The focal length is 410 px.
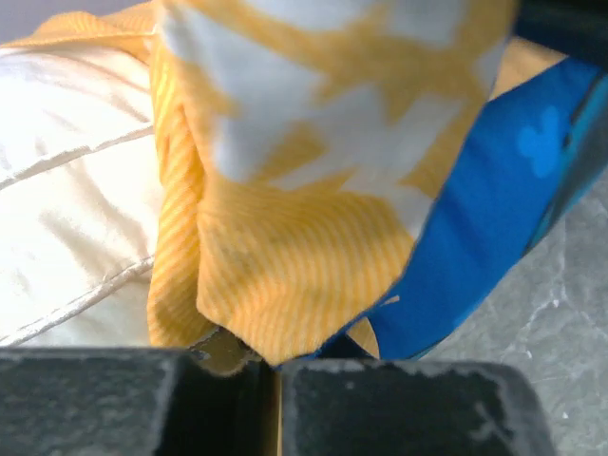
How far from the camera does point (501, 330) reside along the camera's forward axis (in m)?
0.454

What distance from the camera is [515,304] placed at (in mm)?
468

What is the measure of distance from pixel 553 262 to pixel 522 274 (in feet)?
0.150

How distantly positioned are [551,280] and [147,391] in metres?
0.549

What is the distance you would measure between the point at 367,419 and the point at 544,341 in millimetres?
511

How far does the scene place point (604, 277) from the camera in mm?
492

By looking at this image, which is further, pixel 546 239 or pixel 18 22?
pixel 546 239

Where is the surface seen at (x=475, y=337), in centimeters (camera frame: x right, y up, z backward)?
(18.9, -12.1, -44.9)

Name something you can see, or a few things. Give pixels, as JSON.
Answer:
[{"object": "pillowcase", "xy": [303, 256]}, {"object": "pillow", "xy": [18, 228]}]

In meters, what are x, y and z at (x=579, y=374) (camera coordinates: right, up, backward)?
(0.301, -0.160, -0.441)

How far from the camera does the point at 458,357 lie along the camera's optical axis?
438mm

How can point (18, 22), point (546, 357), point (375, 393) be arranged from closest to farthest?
point (375, 393)
point (18, 22)
point (546, 357)

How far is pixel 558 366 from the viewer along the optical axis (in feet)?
1.454

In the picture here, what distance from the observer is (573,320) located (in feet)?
1.528

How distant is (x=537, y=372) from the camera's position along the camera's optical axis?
438mm

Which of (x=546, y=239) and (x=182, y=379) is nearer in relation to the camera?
(x=182, y=379)

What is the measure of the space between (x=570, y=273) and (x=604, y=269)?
0.048 metres

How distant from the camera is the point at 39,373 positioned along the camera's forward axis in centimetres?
3.3
